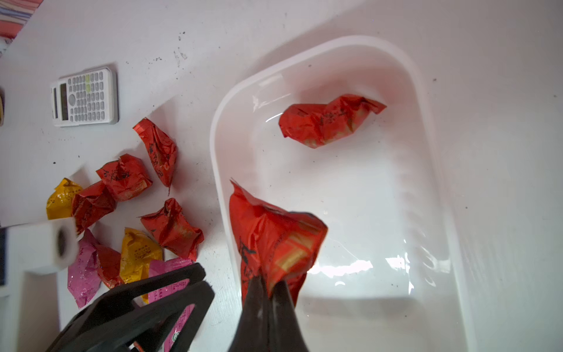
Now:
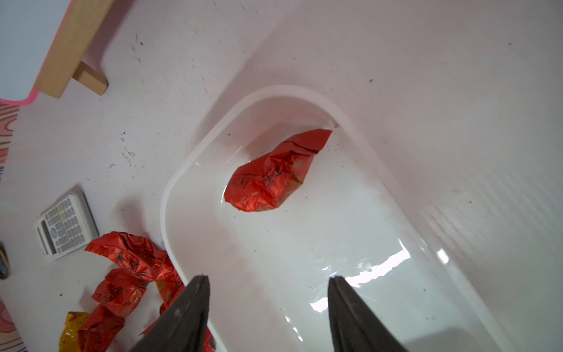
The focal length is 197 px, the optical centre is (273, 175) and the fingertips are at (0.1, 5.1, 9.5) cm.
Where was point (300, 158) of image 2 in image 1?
[366, 108]
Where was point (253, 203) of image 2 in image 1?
[304, 132]
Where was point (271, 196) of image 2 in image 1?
[322, 133]
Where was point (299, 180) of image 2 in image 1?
[352, 128]
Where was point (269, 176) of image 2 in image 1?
[332, 113]
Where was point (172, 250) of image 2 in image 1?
[215, 154]
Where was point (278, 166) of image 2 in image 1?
[343, 108]
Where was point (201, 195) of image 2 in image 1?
[245, 116]
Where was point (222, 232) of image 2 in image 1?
[248, 158]
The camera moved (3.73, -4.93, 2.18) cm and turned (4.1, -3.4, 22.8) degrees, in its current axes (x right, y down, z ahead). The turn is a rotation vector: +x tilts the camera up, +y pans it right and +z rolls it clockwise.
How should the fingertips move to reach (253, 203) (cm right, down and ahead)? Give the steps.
Same point in image 1: (304, 132)
Lens distortion: small, but non-square pixels can throw off triangulation
Estimated depth ~ 14.4 cm
Right of the camera ~ -1.5 cm
Down from the camera ~ 1.8 cm
Offset = (right, down, depth) - fingertips = (-1.5, 1.8, 14.4) - (0.1, 5.1, 9.5) = (-1.6, -3.3, 4.9) cm
Would the fingertips close on that exact spot? no
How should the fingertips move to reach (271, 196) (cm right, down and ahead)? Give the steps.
Same point in image 1: (322, 133)
Lens distortion: small
Without the rotation = (322, 133) rotated by (-4.1, 3.4, -22.8) degrees = (316, 129)
Shift in y = 129 - 196 = -67 px
Pixels from centre = 129 - 175 = -46 px
Depth = (focal length * move down - pixels from centre * move ahead) / shift = (197 * (-4.93) - (-46) * 2.18) / (-67) = (-971.21 - (-100.28)) / (-67) = -870.93 / (-67) = 13.0 cm
Right of the camera ~ -0.1 cm
Down from the camera ~ 1.2 cm
Offset = (right, down, depth) - fingertips = (-0.1, 1.2, 13.0) - (0.1, 5.1, 9.5) = (-0.2, -3.9, 3.5) cm
Would the fingertips close on that exact spot? no
